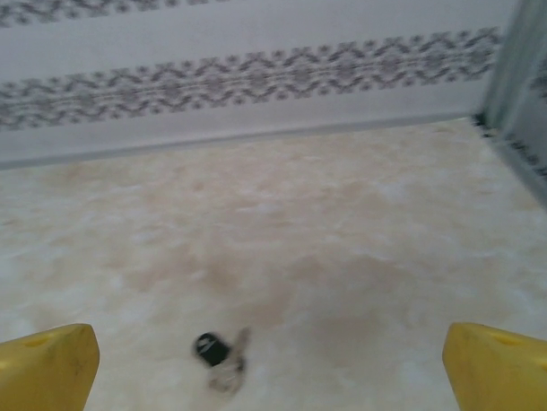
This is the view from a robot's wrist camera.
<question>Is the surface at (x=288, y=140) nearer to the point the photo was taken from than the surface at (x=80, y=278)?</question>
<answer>No.</answer>
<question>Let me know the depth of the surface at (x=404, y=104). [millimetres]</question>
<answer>The camera is 513 mm from the surface at (x=404, y=104).</answer>
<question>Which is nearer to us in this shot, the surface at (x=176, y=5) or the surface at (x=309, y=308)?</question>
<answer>The closer one is the surface at (x=309, y=308).</answer>
